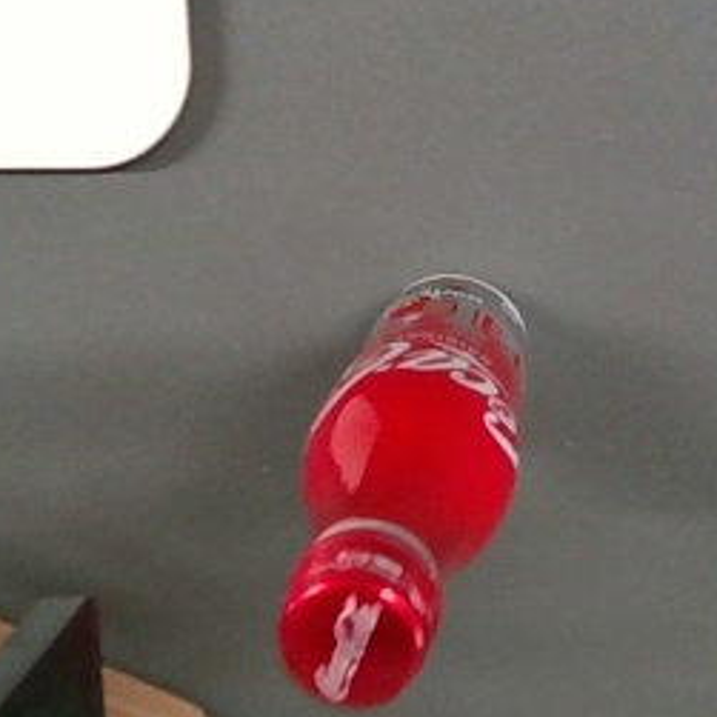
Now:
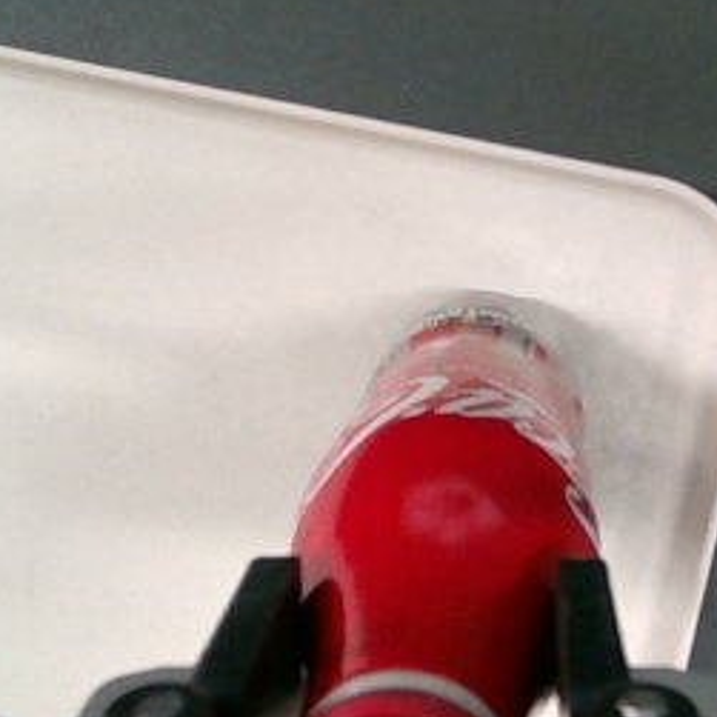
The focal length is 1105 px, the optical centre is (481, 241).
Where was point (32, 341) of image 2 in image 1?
out of view
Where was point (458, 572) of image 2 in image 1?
moved
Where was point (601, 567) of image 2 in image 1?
on the gripper
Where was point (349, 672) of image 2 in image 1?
moved
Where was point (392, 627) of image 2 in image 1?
moved
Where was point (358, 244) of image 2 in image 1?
out of view
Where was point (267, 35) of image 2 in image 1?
out of view
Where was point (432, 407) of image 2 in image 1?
moved
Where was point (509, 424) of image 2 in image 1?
moved
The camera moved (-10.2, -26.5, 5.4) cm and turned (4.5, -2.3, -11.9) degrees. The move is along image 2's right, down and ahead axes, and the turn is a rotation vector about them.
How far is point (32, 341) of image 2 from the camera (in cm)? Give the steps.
Same point in image 1: out of view, so can't triangulate
Depth by eye ≈ 31.4 cm
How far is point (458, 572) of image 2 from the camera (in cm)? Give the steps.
Same point in image 1: it moved, so can't triangulate
Depth by eye ≈ 14.8 cm
